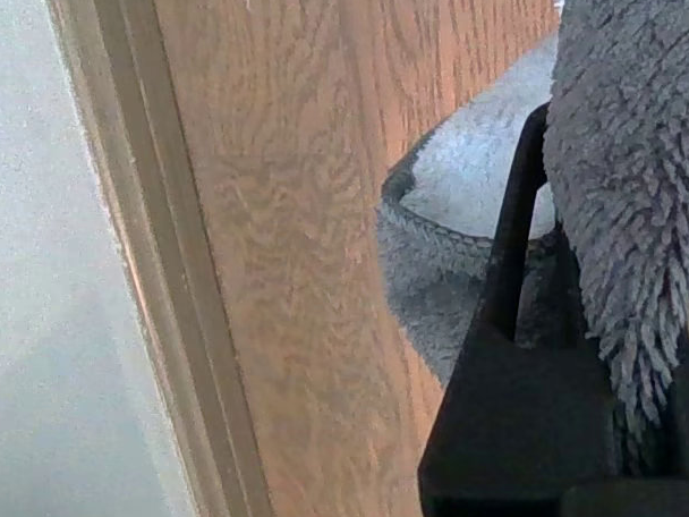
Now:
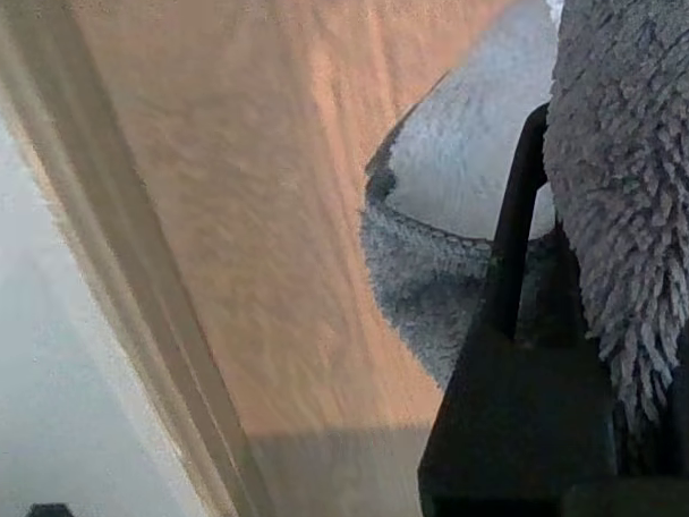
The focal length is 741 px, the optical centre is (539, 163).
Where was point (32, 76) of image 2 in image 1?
[124, 117]
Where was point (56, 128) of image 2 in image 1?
[137, 172]
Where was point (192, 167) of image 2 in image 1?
[260, 230]
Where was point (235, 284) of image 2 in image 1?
[289, 362]
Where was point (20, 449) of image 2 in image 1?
[51, 503]
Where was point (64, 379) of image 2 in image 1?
[106, 436]
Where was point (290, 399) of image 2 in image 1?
[332, 504]
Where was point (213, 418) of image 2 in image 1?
out of view
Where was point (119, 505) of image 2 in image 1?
out of view
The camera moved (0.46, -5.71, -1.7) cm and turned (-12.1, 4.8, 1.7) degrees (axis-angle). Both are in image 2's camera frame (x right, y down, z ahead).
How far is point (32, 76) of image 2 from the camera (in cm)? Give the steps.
In image 1: (124, 117)
Lens distortion: small
Without the rotation = (124, 117) rotated by (12.1, -4.8, -1.7) degrees = (17, -37)
Parallax in y = -37 - 76 = -113 px
Pixels from centre = -37 - 163 = -200 px
Depth = (focal length × move down - pixels from centre × move ahead) / parallax = (741 × (-5.71) - (-200) × (-1.7)) / (-113) = (-4231.11 - 340) / (-113) = -4571.11 / (-113) = 40.5 cm
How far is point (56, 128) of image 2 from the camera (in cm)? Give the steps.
In image 1: (137, 172)
Lens distortion: small
Without the rotation = (137, 172) rotated by (12.1, -4.8, -1.7) degrees = (42, 24)
Parallax in y = 24 - 128 = -104 px
Pixels from centre = 24 - 163 = -139 px
Depth = (focal length × move down - pixels from centre × move ahead) / parallax = (741 × (-5.71) - (-139) × (-1.7)) / (-104) = (-4231.11 - 236.3) / (-104) = -4467.41 / (-104) = 43.0 cm
